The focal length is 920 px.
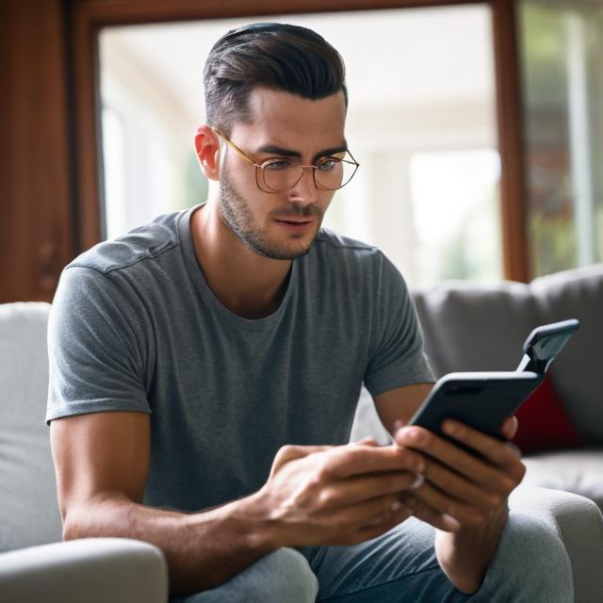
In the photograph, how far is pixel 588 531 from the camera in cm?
155

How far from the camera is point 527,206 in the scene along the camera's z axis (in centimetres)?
374

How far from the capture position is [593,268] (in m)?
2.85

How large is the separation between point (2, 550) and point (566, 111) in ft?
9.49

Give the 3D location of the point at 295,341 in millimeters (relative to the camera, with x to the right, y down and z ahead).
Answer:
(-10, 68, 1570)

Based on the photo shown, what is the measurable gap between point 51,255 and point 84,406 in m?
2.59

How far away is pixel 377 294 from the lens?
163 cm

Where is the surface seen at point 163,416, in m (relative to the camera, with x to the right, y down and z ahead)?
(-0.21, 0.18, 1.43)

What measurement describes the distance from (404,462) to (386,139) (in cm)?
814

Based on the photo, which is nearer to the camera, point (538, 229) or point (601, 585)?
point (601, 585)

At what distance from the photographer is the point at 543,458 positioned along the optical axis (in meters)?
2.48

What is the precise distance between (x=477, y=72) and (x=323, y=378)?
672 cm

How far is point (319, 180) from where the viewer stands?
151 centimetres

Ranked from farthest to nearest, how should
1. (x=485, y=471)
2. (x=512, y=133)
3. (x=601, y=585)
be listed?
(x=512, y=133) → (x=601, y=585) → (x=485, y=471)

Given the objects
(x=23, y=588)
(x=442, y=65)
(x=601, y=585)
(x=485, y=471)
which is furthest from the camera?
(x=442, y=65)

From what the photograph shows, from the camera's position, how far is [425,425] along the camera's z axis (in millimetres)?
1106

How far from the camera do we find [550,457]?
2488 millimetres

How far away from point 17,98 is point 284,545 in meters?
3.04

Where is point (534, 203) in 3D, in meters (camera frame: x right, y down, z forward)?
(0.95, -0.40, 3.77)

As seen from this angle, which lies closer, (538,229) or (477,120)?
(538,229)

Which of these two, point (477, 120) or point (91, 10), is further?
point (477, 120)

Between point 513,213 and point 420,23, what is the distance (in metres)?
3.06

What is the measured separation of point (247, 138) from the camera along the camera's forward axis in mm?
1530
